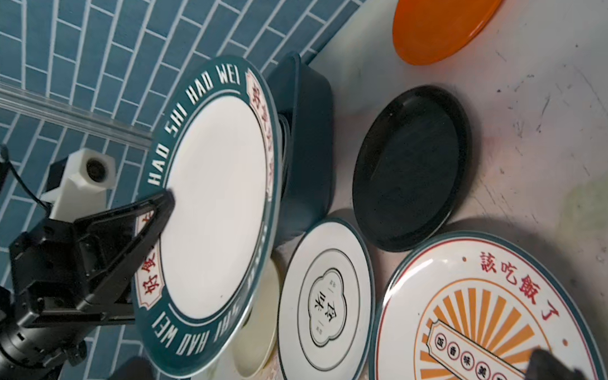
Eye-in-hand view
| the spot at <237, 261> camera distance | 0.22 meters |
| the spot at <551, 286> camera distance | 0.22 meters |
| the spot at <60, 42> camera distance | 0.68 meters |
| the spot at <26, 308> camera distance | 0.27 meters |
